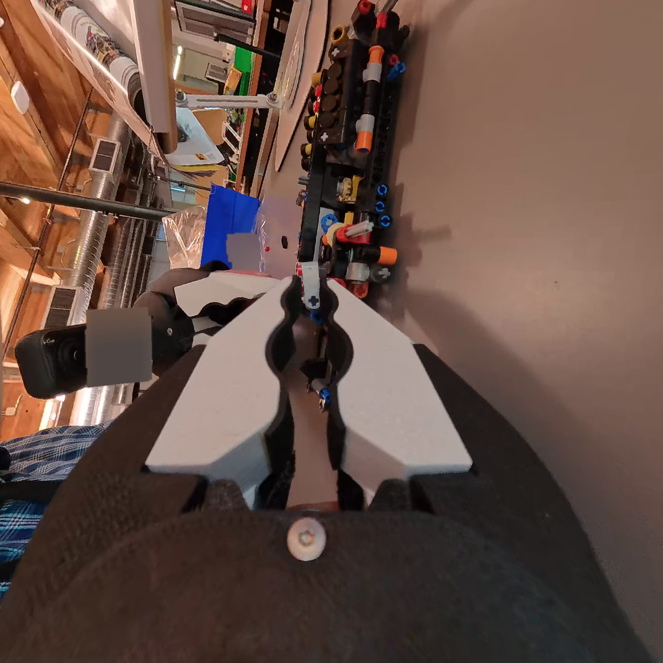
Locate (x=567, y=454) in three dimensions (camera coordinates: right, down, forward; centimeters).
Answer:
(5.2, 2.7, 7.8)

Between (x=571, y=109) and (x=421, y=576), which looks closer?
(x=421, y=576)

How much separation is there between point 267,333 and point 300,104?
376 mm

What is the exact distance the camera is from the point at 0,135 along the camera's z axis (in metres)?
3.546

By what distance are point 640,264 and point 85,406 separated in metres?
6.166

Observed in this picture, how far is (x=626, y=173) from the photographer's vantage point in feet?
0.230

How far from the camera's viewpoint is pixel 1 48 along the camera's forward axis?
326.5 cm

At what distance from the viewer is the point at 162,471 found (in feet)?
0.204

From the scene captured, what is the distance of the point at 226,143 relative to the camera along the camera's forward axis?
2169 millimetres

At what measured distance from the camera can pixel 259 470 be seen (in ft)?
0.236

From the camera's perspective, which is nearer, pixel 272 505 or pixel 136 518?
pixel 136 518

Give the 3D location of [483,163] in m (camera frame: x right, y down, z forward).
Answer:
(0.049, -0.055, 0.106)

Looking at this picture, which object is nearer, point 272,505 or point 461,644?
point 461,644

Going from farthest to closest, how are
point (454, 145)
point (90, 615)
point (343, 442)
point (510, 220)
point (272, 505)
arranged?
point (272, 505), point (454, 145), point (510, 220), point (343, 442), point (90, 615)

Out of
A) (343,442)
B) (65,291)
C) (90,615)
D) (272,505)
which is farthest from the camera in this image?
(65,291)

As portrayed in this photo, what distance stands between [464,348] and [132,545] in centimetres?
9.7

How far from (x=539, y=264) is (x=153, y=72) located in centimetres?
45.0

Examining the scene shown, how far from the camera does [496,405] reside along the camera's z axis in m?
0.096

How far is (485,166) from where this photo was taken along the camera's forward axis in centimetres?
10.5

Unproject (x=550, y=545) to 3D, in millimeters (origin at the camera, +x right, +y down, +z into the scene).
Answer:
(35, 34, 57)

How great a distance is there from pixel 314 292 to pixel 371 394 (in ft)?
0.225

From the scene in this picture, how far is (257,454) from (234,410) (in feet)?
0.037

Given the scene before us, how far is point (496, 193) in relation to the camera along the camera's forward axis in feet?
0.330
